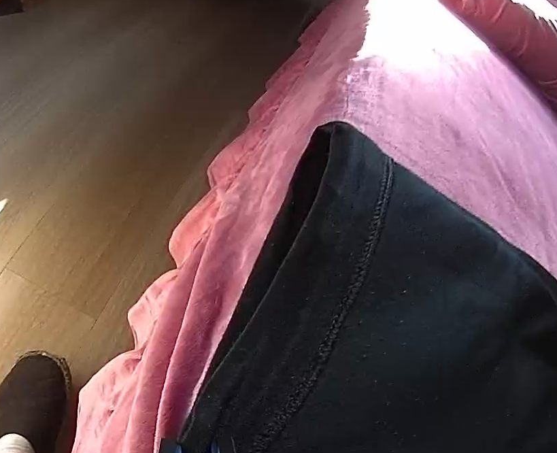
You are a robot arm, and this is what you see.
Where in the image do you see the pink blanket, and how far from the camera (in millimeters)?
Answer:
x=476, y=101, 445 mm
Point to the wooden floor.
Answer:
x=68, y=135
